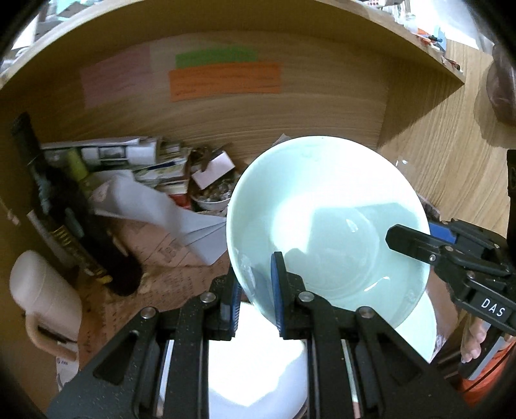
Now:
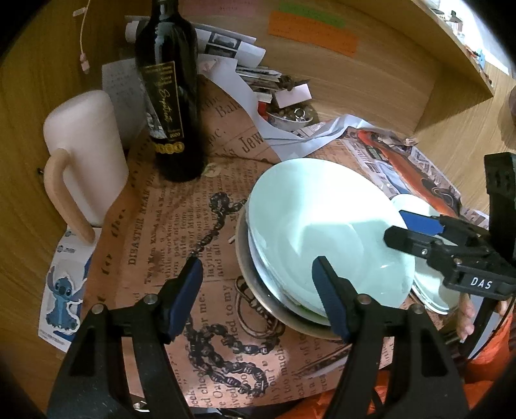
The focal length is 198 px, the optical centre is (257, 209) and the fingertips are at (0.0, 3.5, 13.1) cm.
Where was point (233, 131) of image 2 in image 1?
[151, 244]
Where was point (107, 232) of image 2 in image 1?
[82, 351]
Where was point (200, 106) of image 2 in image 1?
[113, 231]
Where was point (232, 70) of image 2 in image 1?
[130, 181]
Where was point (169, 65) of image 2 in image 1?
[62, 229]
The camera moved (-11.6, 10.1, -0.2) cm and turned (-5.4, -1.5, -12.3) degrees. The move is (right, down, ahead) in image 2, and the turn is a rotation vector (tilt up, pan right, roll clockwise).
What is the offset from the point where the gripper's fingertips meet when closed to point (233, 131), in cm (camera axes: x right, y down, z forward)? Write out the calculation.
In image 1: (151, 244)
Lens distortion: too large to triangulate
Depth ~ 25.5 cm
Right of the camera ~ -3.4 cm
Down from the camera ~ -10.7 cm
From the fingertips = (right, down, depth) - fingertips = (-3.4, -10.7, 25.5) - (0.0, 3.5, 13.1) = (-3.4, -14.2, 12.4) cm
Between the fingers? no
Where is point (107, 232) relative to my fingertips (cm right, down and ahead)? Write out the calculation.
In image 1: (82, 351)
Lens distortion: too large to triangulate
Depth ~ 14.9 cm
Right of the camera ~ -14.4 cm
Down from the camera ~ 2.2 cm
From the fingertips = (right, down, depth) - fingertips = (-14.4, 2.2, 14.9) - (0.0, 3.5, 13.1) = (-14.4, -1.3, 1.8) cm
Between the fingers? no
